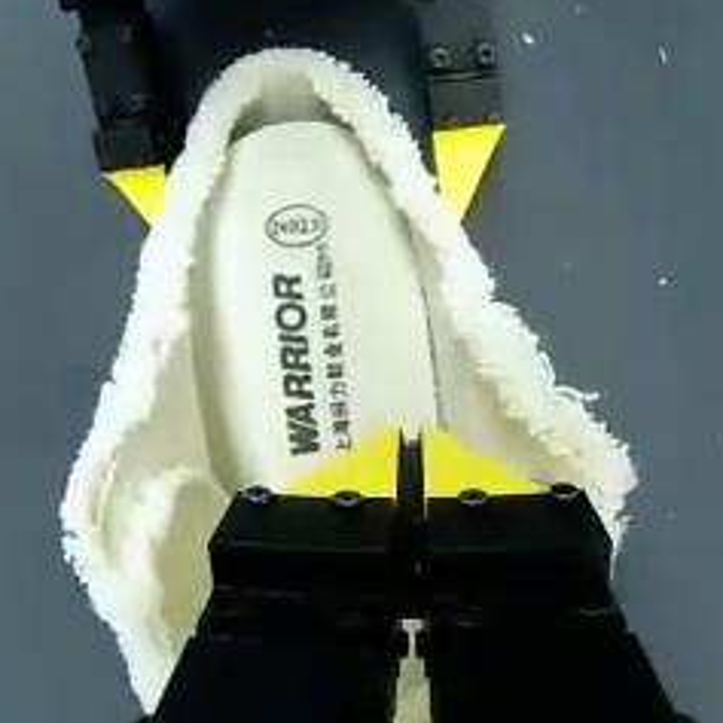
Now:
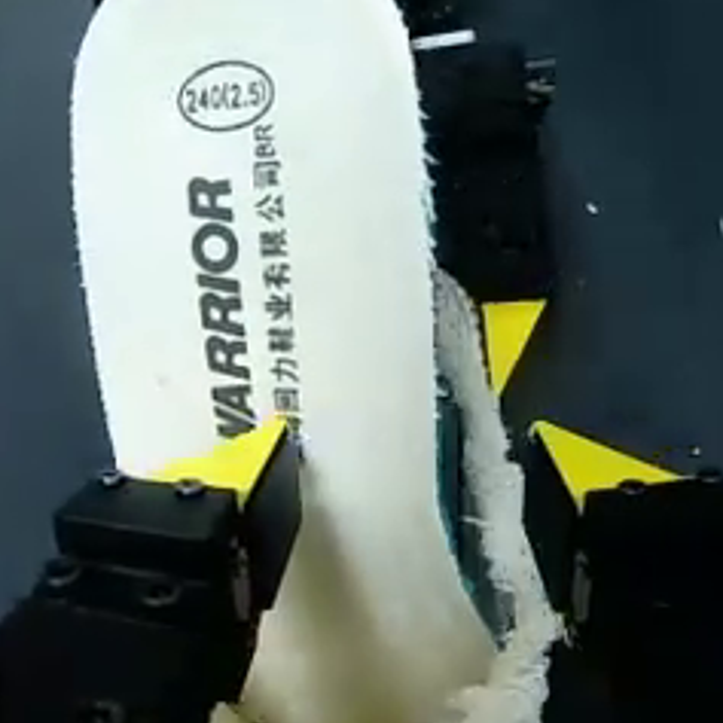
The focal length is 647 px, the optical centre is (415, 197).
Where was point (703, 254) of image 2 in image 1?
[646, 83]
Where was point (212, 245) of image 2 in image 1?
moved
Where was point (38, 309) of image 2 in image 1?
out of view
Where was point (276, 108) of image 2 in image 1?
moved
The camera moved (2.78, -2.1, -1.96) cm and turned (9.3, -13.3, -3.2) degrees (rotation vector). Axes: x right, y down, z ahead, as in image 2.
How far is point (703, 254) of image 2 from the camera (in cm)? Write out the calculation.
Same point in image 1: (646, 83)
Lens distortion: too large to triangulate
Estimated depth ≈ 21.3 cm
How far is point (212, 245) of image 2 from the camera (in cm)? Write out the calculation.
Same point in image 1: it moved, so can't triangulate
Estimated depth ≈ 10.4 cm
